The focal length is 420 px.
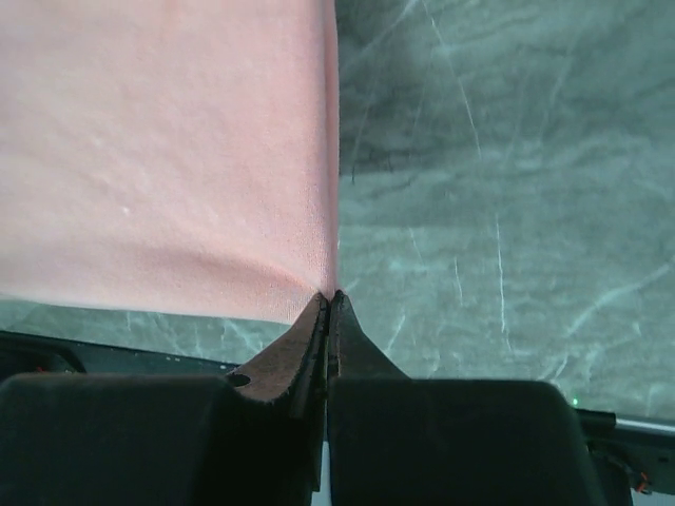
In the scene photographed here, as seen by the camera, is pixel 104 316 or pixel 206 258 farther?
pixel 104 316

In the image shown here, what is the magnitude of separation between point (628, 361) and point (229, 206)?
0.239 m

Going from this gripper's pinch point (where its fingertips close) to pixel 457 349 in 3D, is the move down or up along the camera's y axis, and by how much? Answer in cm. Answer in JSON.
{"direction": "down", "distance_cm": 4.7}

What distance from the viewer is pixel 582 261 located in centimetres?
20.2

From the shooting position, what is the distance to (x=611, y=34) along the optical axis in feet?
0.455

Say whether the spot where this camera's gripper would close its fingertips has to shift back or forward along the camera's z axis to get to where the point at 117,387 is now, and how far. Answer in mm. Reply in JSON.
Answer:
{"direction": "back", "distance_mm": 116}

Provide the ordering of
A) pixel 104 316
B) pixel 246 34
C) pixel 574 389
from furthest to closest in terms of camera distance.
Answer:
pixel 104 316
pixel 574 389
pixel 246 34

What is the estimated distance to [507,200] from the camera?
7.52 inches

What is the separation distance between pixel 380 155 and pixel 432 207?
37mm

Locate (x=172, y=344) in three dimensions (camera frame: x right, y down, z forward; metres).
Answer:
(-0.161, 0.087, 0.384)

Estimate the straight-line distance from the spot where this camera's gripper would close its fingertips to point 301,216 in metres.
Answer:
0.039

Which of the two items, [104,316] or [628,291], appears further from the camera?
[104,316]

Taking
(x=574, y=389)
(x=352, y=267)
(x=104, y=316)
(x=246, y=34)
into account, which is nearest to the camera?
(x=246, y=34)

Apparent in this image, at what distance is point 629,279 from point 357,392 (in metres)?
0.219

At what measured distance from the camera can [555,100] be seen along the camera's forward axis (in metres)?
0.157

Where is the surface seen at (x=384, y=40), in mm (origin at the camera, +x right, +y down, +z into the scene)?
(15, -81, 159)

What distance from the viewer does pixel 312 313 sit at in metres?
0.119

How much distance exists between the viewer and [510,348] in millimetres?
260

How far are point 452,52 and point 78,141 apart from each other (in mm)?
161

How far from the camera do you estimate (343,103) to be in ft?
0.594

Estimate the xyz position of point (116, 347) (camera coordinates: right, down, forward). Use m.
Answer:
(-0.237, 0.100, 0.425)

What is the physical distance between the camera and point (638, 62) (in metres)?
0.142

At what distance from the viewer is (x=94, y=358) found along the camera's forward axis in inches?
17.80

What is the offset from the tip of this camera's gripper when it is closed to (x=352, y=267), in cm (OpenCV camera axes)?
(0.9, -0.9, 10.0)

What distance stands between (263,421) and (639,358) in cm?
26.5

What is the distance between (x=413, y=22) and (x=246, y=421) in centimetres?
15.4
